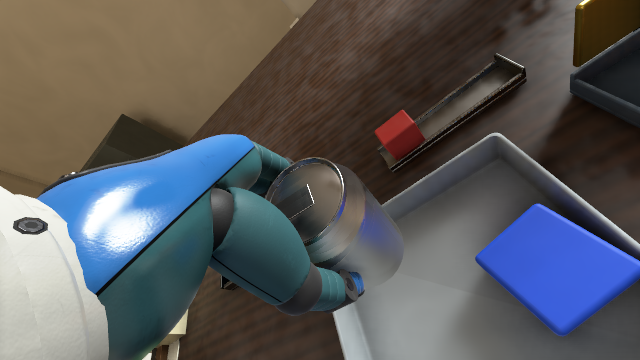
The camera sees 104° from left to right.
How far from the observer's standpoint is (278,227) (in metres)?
0.089

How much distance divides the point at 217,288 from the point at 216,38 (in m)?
2.266

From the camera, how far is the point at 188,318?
0.565 meters

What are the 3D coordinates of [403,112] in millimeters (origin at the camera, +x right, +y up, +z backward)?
(116, 94, -351)

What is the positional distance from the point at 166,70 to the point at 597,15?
270.8 cm

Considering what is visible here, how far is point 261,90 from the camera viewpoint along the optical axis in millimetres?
883

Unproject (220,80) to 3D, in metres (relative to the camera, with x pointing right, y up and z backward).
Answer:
(-0.947, 0.947, -2.410)

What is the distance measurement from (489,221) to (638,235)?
10.3 centimetres

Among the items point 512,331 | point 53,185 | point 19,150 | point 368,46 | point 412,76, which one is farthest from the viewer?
point 19,150

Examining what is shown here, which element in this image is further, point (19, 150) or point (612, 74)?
point (19, 150)

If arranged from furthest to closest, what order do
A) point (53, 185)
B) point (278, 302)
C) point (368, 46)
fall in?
1. point (368, 46)
2. point (278, 302)
3. point (53, 185)

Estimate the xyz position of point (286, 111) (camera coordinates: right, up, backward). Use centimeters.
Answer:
(-9.2, 18.9, -69.7)

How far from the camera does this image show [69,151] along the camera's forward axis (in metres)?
2.541

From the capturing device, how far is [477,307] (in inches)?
9.91

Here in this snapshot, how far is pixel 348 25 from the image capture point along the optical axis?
68.6cm

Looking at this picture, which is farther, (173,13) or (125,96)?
(125,96)

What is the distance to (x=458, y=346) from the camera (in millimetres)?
248

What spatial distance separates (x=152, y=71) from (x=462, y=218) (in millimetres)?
2716

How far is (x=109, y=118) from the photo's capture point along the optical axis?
2411 mm

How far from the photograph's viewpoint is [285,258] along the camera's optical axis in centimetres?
9.0

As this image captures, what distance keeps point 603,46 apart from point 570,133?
84mm

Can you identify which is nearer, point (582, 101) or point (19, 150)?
point (582, 101)

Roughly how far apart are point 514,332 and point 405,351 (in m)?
0.106
